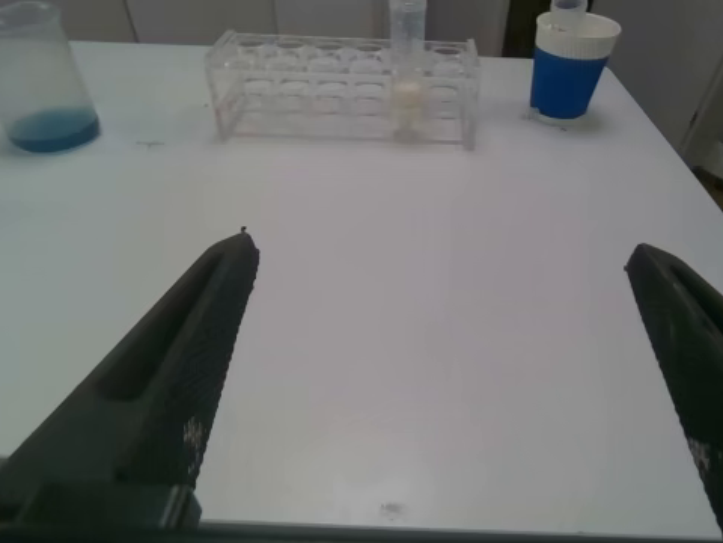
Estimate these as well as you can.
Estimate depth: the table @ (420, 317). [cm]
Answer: 29.8 centimeters
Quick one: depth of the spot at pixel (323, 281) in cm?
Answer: 32.5 centimeters
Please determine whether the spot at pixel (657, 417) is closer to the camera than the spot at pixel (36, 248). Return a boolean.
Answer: true
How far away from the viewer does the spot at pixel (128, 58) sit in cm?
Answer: 62.0 centimeters
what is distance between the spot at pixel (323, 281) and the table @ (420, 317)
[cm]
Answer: 7.1 centimeters
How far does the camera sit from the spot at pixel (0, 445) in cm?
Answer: 24.7 centimeters
